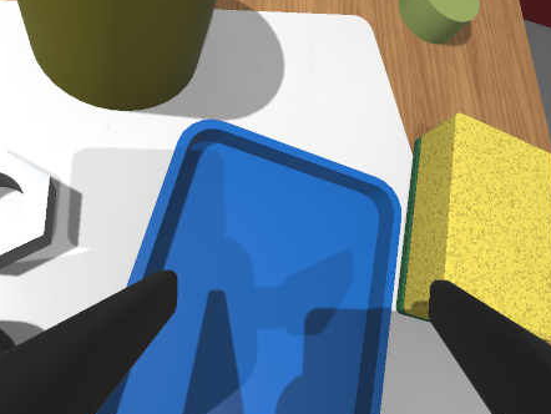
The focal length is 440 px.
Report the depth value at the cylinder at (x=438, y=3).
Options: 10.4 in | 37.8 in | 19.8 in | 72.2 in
10.4 in

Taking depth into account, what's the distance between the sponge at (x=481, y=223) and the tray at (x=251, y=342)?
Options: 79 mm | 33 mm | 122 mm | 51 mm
122 mm

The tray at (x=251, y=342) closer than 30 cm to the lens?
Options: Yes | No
Yes

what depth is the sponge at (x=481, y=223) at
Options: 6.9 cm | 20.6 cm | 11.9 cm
20.6 cm

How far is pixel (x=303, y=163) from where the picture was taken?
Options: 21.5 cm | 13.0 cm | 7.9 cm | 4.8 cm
21.5 cm

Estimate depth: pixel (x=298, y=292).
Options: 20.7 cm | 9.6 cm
20.7 cm

